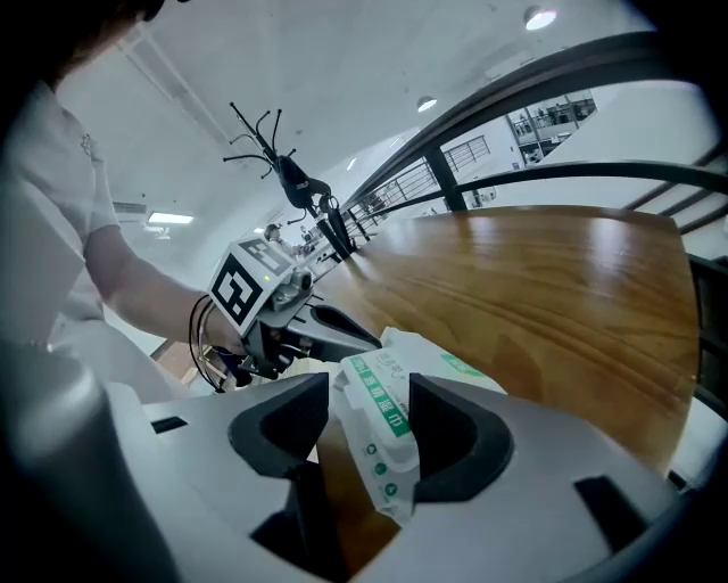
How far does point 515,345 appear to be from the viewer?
0.444 feet

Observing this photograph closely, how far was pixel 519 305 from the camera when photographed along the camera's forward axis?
0.161 metres

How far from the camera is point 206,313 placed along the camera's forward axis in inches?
6.17

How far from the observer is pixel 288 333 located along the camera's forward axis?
0.156 metres

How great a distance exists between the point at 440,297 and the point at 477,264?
0.091m

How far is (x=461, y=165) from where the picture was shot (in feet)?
14.523

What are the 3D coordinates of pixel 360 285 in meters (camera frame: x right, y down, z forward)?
(-0.011, -0.022, 0.491)

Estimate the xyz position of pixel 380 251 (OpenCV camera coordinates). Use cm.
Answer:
(6.2, -15.6, 62.7)

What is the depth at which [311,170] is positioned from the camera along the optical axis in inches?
140.62

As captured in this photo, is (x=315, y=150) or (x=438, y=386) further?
(x=315, y=150)

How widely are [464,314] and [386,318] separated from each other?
5.31 inches

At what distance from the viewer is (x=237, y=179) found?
10.362 feet

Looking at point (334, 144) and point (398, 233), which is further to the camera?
point (334, 144)

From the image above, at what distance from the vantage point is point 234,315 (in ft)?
0.460

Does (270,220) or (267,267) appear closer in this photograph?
(267,267)

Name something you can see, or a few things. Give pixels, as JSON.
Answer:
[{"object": "green label", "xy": [385, 408]}]

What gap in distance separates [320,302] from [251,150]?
15.488 ft

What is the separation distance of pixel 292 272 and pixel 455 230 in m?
0.406
